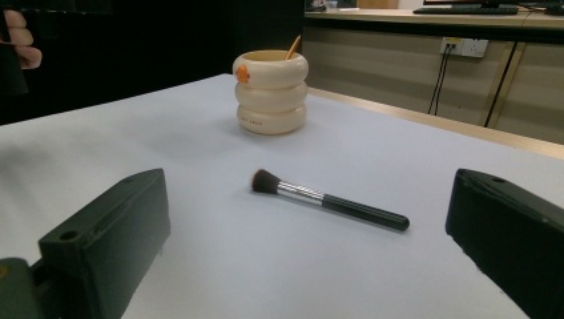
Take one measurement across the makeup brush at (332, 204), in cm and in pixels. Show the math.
Physical size ≈ 14.2 cm
Edge pixels: (253, 178), (404, 228)
Size in pixels = √((404 − 253)² + (228 − 178)²) = 159 px
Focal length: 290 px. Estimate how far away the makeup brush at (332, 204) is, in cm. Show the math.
Depth = focal length × physical size ÷ size in pixels = 290 × 14.2 ÷ 159 = 25.9 cm
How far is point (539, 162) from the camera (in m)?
0.326
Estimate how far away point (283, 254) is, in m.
0.219
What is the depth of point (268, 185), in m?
0.281
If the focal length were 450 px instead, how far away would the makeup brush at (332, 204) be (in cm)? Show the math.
Depth = focal length × physical size ÷ size in pixels = 450 × 14.2 ÷ 159 = 40.2 cm
